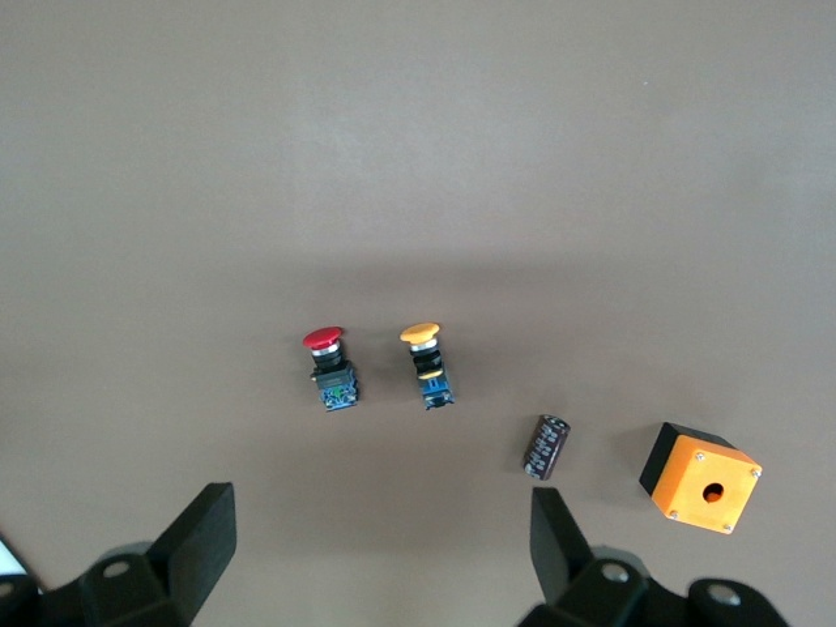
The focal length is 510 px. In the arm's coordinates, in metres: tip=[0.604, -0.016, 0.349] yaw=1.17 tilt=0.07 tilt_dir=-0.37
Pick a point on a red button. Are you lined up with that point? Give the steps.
Red button: pixel (320, 338)
Where the gripper would land: (405, 309)
Gap right in the image ≈ -0.082 m
Gap up in the image ≈ -0.024 m
Image right, in the arm's axes = (cos(yaw), sin(yaw)) = (cos(1.17), sin(1.17)) = (0.390, 0.921)
Image up, in the arm's axes = (-sin(yaw), cos(yaw)) = (-0.921, 0.390)
Move = gap right * image right + gap up * image up = -0.082 * (0.390, 0.921) + (-0.024) * (-0.921, 0.390) = (-0.010, -0.085) m
Goal = tip + move = (0.604, -0.016) + (-0.010, -0.085) = (0.594, -0.101) m
Length of the move = sqrt((-0.010)^2 + (-0.085)^2) = 0.086 m
Lined up (within 0.02 m)? 0.086 >= 0.02, so no
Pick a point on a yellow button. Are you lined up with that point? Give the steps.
Yellow button: pixel (419, 333)
Where the gripper would land: (405, 309)
Gap right in the image ≈ 0.014 m
Gap up in the image ≈ -0.019 m
Image right, in the arm's axes = (cos(yaw), sin(yaw)) = (cos(1.17), sin(1.17)) = (0.390, 0.921)
Image up, in the arm's axes = (-sin(yaw), cos(yaw)) = (-0.921, 0.390)
Move = gap right * image right + gap up * image up = 0.014 * (0.390, 0.921) + (-0.019) * (-0.921, 0.390) = (0.023, 0.005) m
Goal = tip + move = (0.604, -0.016) + (0.023, 0.005) = (0.627, -0.011) m
Length of the move = sqrt(0.023^2 + 0.005^2) = 0.024 m
Lined up (within 0.02 m)? 0.024 >= 0.02, so no
